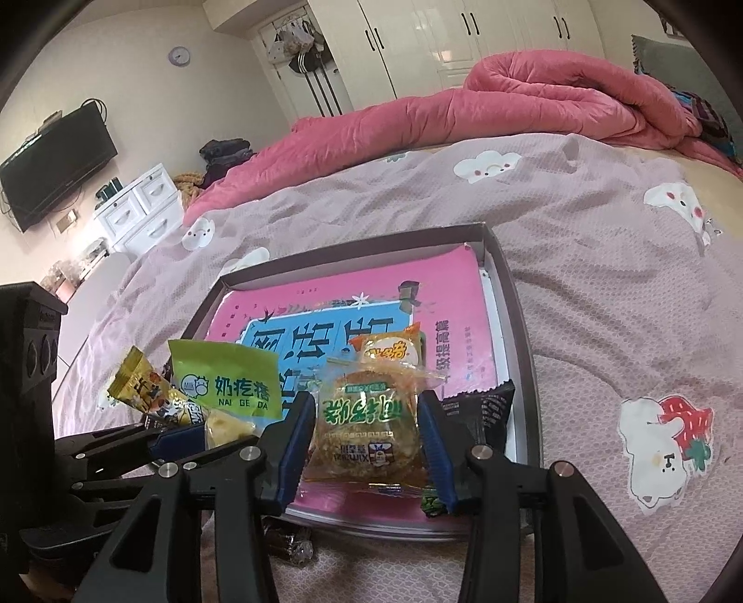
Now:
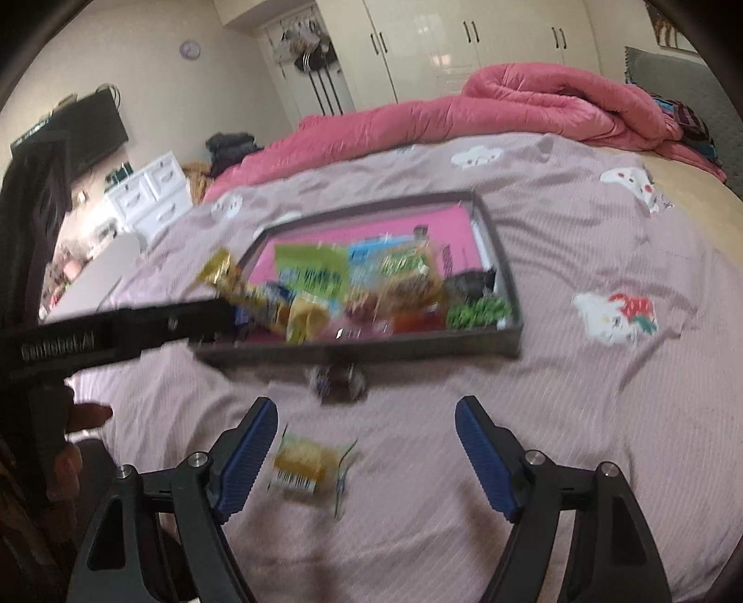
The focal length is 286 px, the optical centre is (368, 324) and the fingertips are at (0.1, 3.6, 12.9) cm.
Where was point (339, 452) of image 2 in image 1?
out of view
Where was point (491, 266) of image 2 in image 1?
[507, 366]
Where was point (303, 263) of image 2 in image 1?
[212, 369]
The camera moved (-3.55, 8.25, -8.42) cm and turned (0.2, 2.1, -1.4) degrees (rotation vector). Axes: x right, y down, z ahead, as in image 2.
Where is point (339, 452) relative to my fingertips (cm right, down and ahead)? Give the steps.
In image 1: out of view, so can't triangulate
Depth ≈ 17.3 cm
Right of the camera ≈ -1.9 cm
Down from the camera ≈ 8.4 cm
From the fingertips = (right, down, depth) − fingertips = (-1.9, 8.4, 17.3) − (0.1, 3.6, 12.9) = (-2.0, 4.8, 4.4) cm
Would closing now pinch that exact spot? no
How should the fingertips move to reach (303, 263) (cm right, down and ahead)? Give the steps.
In image 1: (212, 369)
Lens distortion: large, but it mostly cancels out here
With the camera's turn undone = (212, 369) rotated by (-0.2, -2.1, 1.4) degrees = (197, 367)
Disparity in x = 197 − 303 = -106 px
Pixels from centre = 197 − 368 = -171 px
Depth = (focal length × move right − pixels from centre × move ahead) / disparity = (286 × (-3.55) − (-171) × (-8.42)) / (-106) = (-1015.3 − 1439.82) / (-106) = -2455.12 / (-106) = 23.2 cm
Right of the camera ≈ -5.5 cm
Down from the camera ≈ -5.1 cm
From the fingertips = (right, down, depth) − fingertips = (-5.5, -5.1, 23.2) − (0.1, 3.6, 12.9) = (-5.6, -8.7, 10.3) cm
Would closing now pinch that exact spot? no
